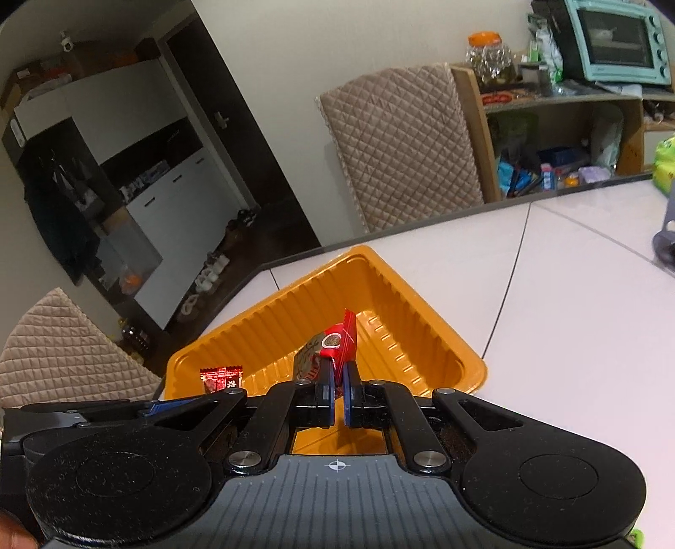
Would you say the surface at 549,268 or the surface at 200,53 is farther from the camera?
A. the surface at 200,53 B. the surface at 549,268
A
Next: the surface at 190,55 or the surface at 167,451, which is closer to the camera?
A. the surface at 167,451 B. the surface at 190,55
A
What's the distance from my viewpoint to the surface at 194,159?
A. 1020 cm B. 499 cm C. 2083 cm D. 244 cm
D
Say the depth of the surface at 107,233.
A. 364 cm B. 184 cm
B
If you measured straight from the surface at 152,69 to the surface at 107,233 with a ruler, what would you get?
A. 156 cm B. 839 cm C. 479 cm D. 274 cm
A
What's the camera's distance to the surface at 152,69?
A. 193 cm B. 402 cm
A
